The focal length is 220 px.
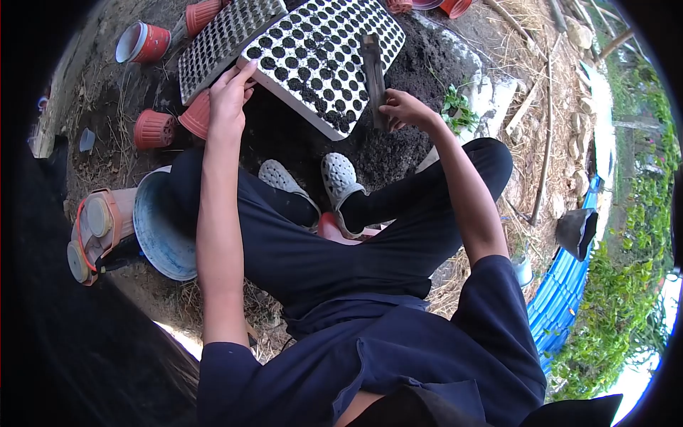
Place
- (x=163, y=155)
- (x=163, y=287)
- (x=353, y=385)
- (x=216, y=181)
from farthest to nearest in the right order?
(x=163, y=287), (x=163, y=155), (x=216, y=181), (x=353, y=385)

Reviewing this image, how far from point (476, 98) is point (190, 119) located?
105.9 centimetres

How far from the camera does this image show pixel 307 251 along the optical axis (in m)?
0.403

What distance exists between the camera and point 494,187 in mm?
406

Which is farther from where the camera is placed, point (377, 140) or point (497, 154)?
point (377, 140)

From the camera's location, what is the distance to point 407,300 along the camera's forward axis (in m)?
0.439

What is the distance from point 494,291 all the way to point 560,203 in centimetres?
135.4

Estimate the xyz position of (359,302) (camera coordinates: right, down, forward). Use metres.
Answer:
(0.012, 0.170, 0.426)

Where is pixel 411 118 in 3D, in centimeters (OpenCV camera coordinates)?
(11.5, -19.9, 39.3)

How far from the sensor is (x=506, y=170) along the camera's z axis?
399mm

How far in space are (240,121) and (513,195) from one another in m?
1.126

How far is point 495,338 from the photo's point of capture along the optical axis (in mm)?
198

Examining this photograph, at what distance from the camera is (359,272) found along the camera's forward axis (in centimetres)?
44.3

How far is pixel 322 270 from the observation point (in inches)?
16.53

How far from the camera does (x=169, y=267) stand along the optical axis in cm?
45.5

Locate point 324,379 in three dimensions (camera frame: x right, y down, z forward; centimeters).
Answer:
(-3.6, 19.5, 21.2)

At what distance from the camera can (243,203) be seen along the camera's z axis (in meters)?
0.353

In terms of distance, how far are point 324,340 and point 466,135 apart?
2.583 ft

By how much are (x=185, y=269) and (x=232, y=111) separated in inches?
19.24

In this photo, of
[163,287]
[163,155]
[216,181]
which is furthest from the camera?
[163,287]

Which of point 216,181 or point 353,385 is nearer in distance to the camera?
point 353,385

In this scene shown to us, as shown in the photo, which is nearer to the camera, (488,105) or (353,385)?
(353,385)

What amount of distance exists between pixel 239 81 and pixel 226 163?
13.3 centimetres
